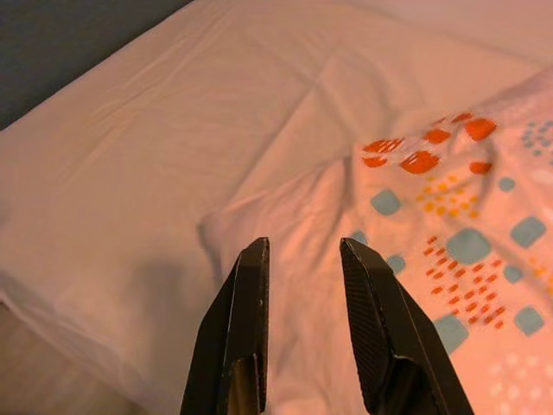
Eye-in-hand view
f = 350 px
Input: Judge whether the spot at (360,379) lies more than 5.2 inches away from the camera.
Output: no
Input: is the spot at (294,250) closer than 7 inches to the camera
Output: no
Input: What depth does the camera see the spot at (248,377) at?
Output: The photo places the spot at (248,377) at a depth of 2.7 inches.
